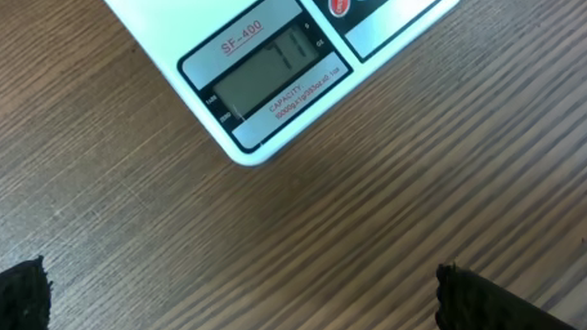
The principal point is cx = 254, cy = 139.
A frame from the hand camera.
Query: Determine the vector, in cm, from the camera's origin to the display, with components along x right, y down, z forward.
Result: (0.6, -3.1, 20.0)
